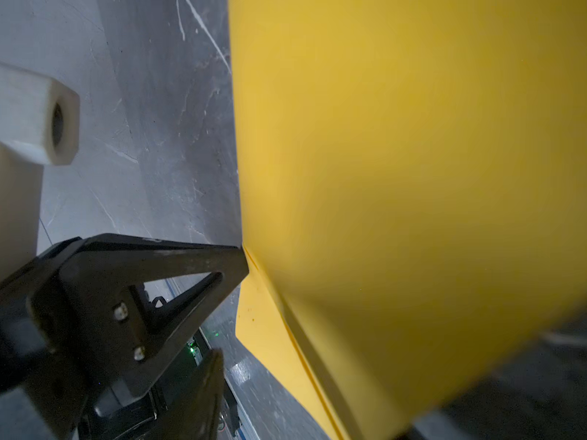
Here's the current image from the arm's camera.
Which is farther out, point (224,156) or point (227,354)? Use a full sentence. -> Of point (224,156) and point (227,354), the camera is farther from point (227,354).
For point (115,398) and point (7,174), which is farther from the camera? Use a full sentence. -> Checking point (115,398) against point (7,174), the farther from the camera turns out to be point (115,398).
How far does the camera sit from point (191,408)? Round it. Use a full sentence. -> Measured from the camera, point (191,408) is 6 cm away.
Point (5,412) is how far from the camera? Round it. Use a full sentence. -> The scene depth at point (5,412) is 7 cm.
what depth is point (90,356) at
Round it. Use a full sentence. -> Looking through the camera, point (90,356) is about 10 cm away.
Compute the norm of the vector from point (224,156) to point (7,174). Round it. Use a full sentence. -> From point (224,156) to point (7,174) it is 8 cm.
